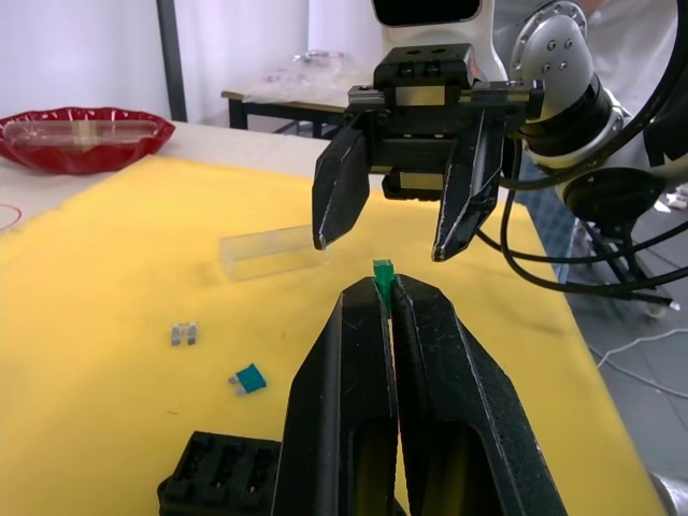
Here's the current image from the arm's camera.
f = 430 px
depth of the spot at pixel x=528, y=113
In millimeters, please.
166 mm.

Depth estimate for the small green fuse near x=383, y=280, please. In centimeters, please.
9.8 cm.

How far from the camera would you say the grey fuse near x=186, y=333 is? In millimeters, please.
297 mm.

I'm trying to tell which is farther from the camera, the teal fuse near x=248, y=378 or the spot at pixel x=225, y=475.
The teal fuse near x=248, y=378.

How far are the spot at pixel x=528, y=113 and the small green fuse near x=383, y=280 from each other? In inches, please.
4.4 in.

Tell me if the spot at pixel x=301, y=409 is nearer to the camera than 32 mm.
No.

